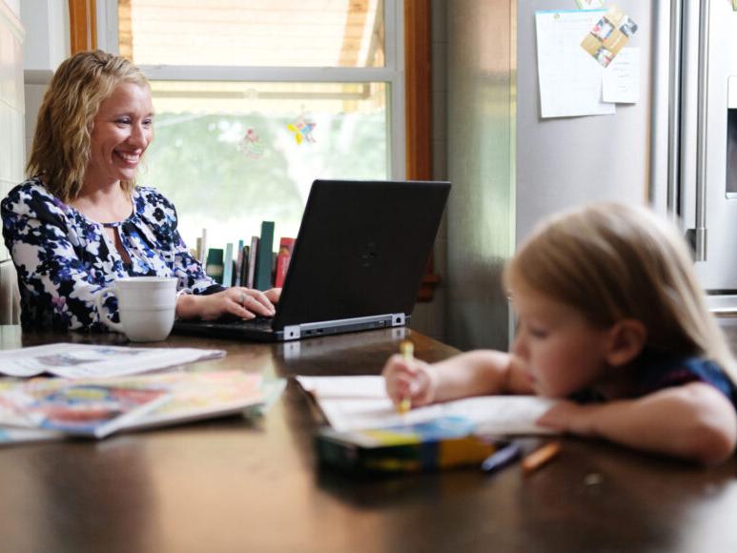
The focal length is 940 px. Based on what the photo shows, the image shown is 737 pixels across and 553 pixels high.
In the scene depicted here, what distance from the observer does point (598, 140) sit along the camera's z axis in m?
2.64

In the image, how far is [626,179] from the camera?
264cm

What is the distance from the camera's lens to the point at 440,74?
3416mm

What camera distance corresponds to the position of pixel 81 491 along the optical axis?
642 mm

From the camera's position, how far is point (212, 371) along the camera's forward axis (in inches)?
45.2

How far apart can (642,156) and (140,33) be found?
1.77 meters

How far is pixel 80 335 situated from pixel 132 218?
448 mm

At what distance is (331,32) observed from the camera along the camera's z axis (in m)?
3.40

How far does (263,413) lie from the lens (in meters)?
0.87

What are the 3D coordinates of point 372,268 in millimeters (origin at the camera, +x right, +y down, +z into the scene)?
(6, -13, 1545)

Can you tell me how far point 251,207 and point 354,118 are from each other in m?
0.50

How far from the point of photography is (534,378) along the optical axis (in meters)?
0.80

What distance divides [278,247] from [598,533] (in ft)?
9.17

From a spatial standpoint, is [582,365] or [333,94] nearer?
[582,365]

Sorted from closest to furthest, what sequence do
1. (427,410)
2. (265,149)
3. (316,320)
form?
(427,410) < (316,320) < (265,149)

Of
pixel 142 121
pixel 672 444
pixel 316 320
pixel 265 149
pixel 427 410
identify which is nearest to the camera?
pixel 672 444

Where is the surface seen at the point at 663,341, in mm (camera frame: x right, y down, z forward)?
(237, 53, 754)

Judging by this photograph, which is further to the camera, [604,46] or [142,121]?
[604,46]

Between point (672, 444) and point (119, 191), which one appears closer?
point (672, 444)

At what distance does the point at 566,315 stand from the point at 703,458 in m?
0.15

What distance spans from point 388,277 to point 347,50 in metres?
2.00

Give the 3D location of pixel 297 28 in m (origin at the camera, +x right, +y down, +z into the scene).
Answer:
(-0.25, -0.89, 3.37)

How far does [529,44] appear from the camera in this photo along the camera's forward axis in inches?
104
